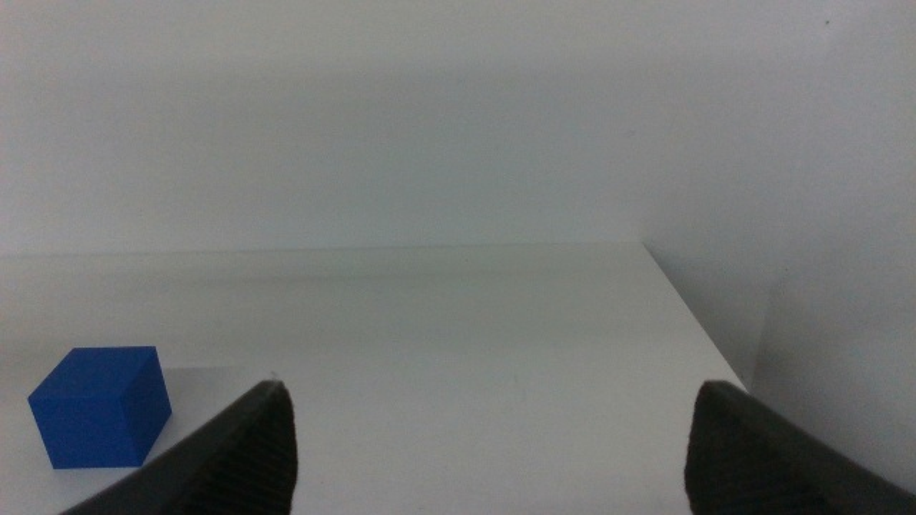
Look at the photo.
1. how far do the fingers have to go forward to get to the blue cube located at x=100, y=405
~0.20 m
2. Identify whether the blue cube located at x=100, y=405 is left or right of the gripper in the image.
left
